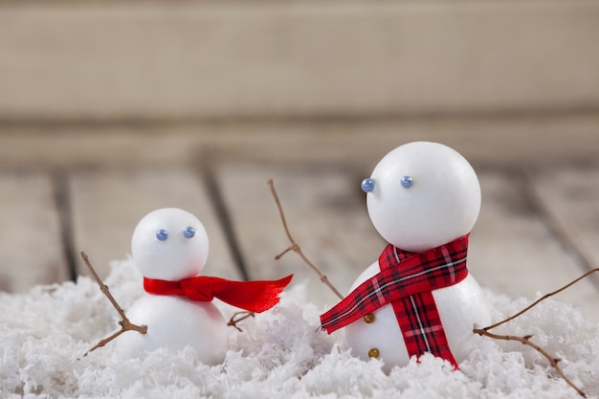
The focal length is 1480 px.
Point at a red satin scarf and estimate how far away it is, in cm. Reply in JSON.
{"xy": [222, 290], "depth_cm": 54.3}
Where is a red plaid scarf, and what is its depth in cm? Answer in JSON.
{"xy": [407, 296], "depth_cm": 52.1}
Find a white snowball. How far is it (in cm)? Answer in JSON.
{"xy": [425, 198], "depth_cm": 51.5}
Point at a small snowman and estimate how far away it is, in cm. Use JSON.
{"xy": [416, 260], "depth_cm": 52.3}
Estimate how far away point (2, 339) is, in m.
0.543
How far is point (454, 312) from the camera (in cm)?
51.9
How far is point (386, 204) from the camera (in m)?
0.521
